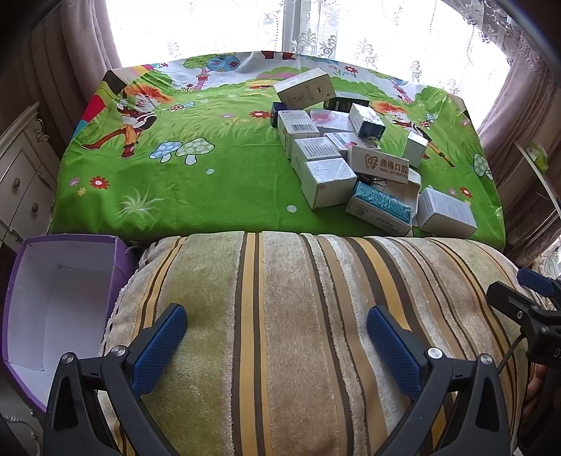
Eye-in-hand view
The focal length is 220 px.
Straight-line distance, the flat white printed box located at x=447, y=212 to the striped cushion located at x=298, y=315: 216 mm.
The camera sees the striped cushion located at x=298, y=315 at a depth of 108 mm.
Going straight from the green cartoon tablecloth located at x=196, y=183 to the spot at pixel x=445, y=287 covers 268 mm.
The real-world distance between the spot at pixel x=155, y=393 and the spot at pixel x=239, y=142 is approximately 300 mm.
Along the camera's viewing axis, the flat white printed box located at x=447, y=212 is 191 mm out.
